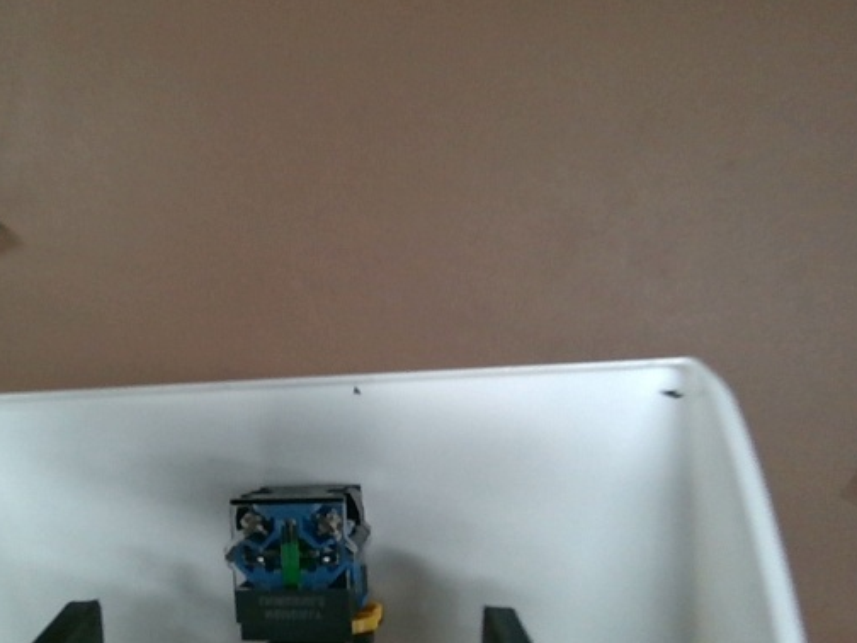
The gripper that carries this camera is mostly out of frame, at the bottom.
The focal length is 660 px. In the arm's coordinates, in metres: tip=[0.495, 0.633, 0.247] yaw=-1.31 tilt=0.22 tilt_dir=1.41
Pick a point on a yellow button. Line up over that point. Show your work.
Yellow button: pixel (301, 626)
Going straight down, the gripper lands at: (324, 578)
Gap right in the image: about -0.006 m
Gap up in the image: about -0.013 m
Image right, in the arm's axes = (cos(yaw), sin(yaw)) = (cos(-1.31), sin(-1.31)) = (0.258, -0.966)
Image up, in the arm's axes = (-sin(yaw), cos(yaw)) = (0.966, 0.258)
Move = gap right * image right + gap up * image up = -0.006 * (0.258, -0.966) + (-0.013) * (0.966, 0.258) = (-0.014, 0.002) m
Target = tip + move = (0.495, 0.633) + (-0.014, 0.002) = (0.481, 0.635) m
Distance to move = sqrt((-0.014)^2 + 0.002^2) = 0.014 m
Lined up before moving (within 0.02 m)? 0.014 < 0.02, so yes
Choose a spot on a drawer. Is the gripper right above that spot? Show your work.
Drawer: pixel (558, 480)
Going straight down, the gripper lands at: (324, 578)
Gap right in the image: about 0.069 m
Gap up in the image: about 0.027 m
Image right, in the arm's axes = (cos(yaw), sin(yaw)) = (cos(-1.31), sin(-1.31)) = (0.258, -0.966)
Image up, in the arm's axes = (-sin(yaw), cos(yaw)) = (0.966, 0.258)
Move = gap right * image right + gap up * image up = 0.069 * (0.258, -0.966) + 0.027 * (0.966, 0.258) = (0.044, -0.060) m
Target = tip + move = (0.495, 0.633) + (0.044, -0.060) = (0.539, 0.573) m
Distance to move = sqrt(0.044^2 + (-0.060)^2) = 0.074 m
Lined up (within 0.02 m)? 0.074 >= 0.02, so no
